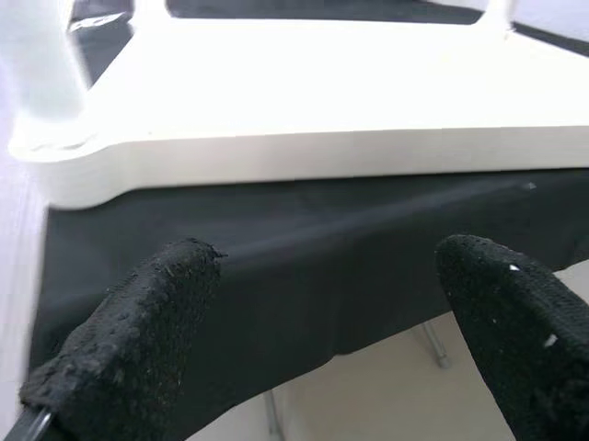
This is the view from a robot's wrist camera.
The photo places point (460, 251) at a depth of 4 inches.
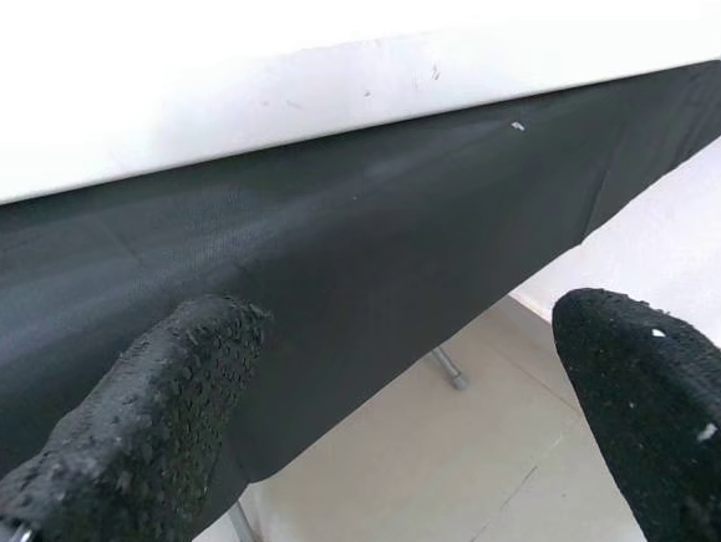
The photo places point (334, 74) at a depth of 7 inches.
